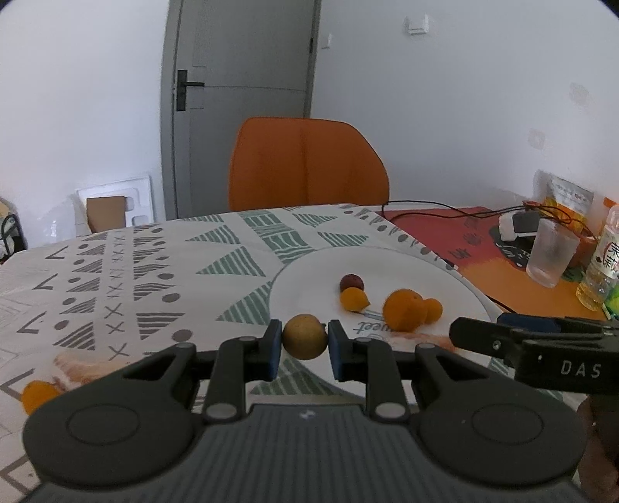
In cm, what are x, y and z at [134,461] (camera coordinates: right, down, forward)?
(-3.3, 3.9, 3.7)

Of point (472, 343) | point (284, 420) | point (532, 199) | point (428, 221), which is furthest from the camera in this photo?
point (532, 199)

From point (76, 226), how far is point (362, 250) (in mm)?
1460

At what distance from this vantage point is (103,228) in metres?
1.292

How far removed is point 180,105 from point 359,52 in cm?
94.6

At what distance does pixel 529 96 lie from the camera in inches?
20.33

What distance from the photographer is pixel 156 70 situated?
1.099m

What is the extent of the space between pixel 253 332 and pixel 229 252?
0.142 meters

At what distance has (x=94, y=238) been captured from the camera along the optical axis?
35.9 centimetres

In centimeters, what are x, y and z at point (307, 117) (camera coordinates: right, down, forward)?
(0.0, -86.3, 160.6)

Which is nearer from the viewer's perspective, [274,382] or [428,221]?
[274,382]

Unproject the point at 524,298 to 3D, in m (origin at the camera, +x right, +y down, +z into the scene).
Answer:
(0.320, 0.058, 0.333)

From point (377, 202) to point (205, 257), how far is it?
1.916 ft

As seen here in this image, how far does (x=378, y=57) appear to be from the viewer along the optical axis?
1.001m

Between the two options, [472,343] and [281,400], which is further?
[281,400]

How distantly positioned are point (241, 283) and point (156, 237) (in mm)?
177

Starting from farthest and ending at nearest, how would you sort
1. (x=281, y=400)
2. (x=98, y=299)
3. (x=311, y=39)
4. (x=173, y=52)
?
1. (x=311, y=39)
2. (x=173, y=52)
3. (x=98, y=299)
4. (x=281, y=400)

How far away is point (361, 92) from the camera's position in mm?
1164

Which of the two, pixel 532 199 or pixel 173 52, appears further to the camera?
pixel 173 52

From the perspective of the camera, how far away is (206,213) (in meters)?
1.609

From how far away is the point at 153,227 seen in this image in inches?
15.90

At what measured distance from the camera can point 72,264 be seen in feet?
0.962

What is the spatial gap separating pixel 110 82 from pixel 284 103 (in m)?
1.012
